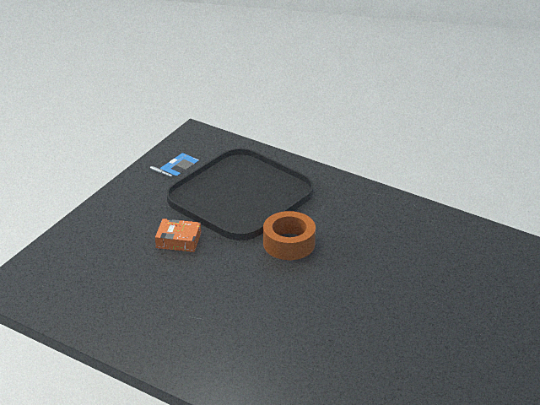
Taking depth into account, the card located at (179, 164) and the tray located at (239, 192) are 19 centimetres apart.
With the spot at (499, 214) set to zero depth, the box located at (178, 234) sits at -163 centimetres.
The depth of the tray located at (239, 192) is 260 centimetres.
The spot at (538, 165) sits 431 centimetres from the camera.
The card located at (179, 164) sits 271 centimetres from the camera.
